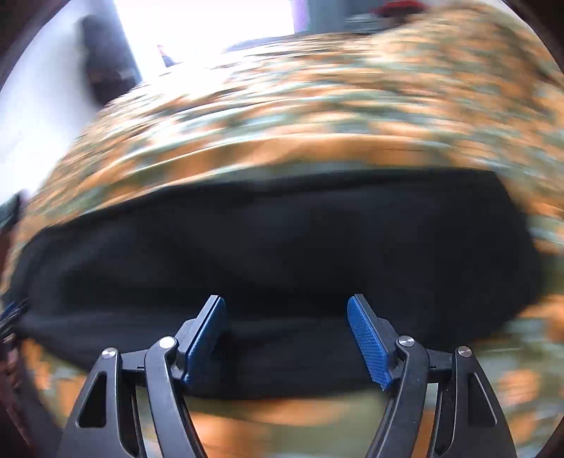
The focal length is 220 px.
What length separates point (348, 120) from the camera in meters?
0.191

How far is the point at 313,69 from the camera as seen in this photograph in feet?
1.101

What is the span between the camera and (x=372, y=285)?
0.353ft

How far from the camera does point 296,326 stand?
104 mm

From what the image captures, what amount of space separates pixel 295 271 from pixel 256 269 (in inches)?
0.88

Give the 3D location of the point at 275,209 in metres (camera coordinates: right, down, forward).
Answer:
(-0.006, -0.020, 0.135)

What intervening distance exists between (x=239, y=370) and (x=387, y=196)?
0.134m

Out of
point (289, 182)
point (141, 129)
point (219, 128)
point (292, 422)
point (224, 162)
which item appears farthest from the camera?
point (141, 129)

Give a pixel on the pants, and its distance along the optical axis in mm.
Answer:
(282, 246), 123 mm

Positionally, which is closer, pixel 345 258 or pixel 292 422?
pixel 292 422

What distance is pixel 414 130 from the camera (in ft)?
0.562

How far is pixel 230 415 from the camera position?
0.077 metres

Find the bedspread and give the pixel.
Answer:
(282,116)

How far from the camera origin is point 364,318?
8.6 centimetres

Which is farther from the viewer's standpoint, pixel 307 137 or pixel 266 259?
pixel 307 137

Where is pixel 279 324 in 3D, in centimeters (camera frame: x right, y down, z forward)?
(-0.3, 4.2, 10.5)

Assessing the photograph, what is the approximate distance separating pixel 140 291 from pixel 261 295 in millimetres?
87

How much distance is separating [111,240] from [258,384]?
6.27 inches

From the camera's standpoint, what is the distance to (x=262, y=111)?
235 mm
